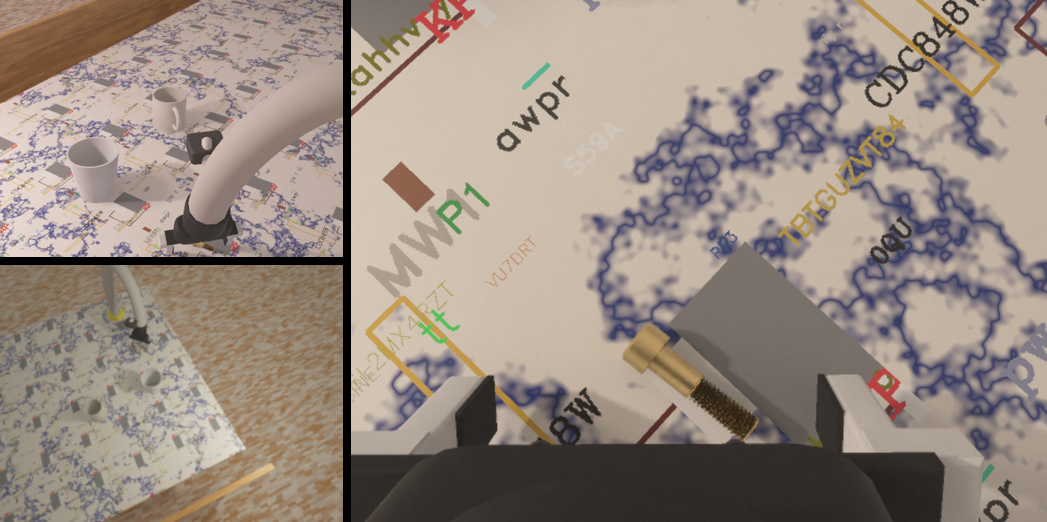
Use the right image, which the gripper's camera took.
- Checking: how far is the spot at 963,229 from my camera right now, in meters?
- Around 0.187 m.
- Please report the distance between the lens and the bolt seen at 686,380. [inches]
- 6.6 in.
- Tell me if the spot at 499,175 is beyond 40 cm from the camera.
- no
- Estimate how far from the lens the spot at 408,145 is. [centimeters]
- I'd say 18.6 cm.
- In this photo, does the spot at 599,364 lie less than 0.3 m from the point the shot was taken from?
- yes
